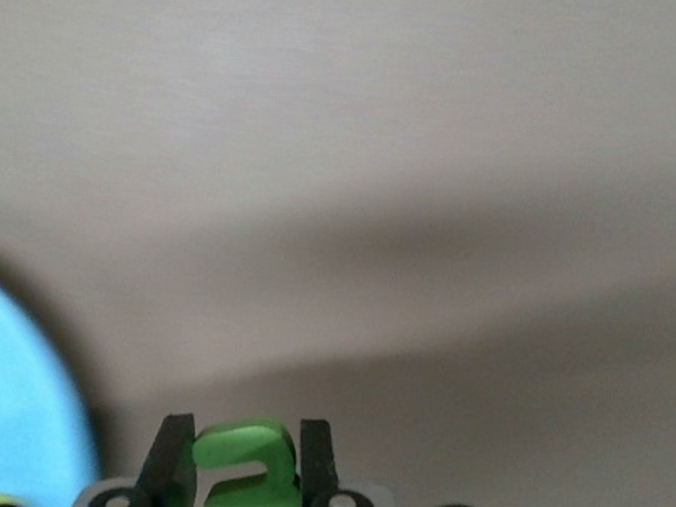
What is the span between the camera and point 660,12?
21.8 centimetres

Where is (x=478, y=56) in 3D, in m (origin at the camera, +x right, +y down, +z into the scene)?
(0.049, -0.069, 0.220)

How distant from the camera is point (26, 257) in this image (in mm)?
230

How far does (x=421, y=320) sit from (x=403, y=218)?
0.04m

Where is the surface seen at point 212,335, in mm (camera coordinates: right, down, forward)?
(-48, 31, 237)

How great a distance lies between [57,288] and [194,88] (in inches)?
3.62

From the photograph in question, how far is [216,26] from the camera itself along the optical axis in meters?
0.22

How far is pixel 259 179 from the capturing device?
227 millimetres

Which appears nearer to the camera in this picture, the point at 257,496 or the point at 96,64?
the point at 257,496

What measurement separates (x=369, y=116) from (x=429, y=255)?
0.180ft

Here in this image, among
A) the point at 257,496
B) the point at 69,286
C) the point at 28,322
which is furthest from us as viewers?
the point at 69,286

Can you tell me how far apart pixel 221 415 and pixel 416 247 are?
0.10 metres

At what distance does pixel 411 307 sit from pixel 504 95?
0.08 m

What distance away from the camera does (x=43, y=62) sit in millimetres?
217

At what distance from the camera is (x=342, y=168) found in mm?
227

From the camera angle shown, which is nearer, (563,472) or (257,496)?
(257,496)

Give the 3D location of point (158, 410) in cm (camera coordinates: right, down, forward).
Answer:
(-6.9, 6.0, 24.2)

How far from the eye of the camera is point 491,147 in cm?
22.6

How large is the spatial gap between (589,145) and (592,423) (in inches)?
4.04

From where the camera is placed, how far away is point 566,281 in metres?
0.23

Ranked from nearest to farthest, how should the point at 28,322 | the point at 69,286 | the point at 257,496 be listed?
the point at 257,496
the point at 28,322
the point at 69,286

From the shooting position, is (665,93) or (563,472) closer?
(665,93)

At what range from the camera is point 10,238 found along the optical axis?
229 mm
